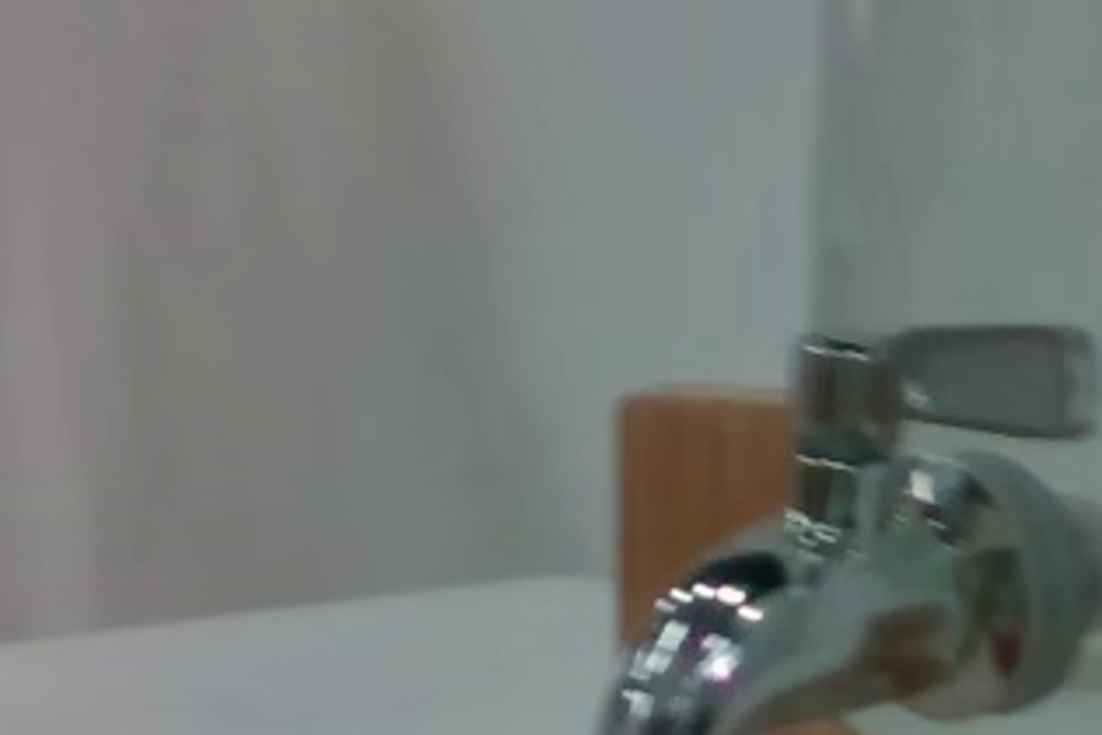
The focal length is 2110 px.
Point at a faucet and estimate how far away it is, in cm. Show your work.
Position in the image: (946, 586)
Opposite edges: (819, 336), (860, 708)
Size in the image = √((860 − 819)² + (708 − 336)²) = 374 px
True size ≈ 4.5 cm
Depth = focal length × true size ÷ size in the image = 2110 × 4.5 ÷ 374 = 25.4 cm
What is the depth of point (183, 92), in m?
1.09
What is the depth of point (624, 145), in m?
0.77
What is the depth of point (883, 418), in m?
0.25
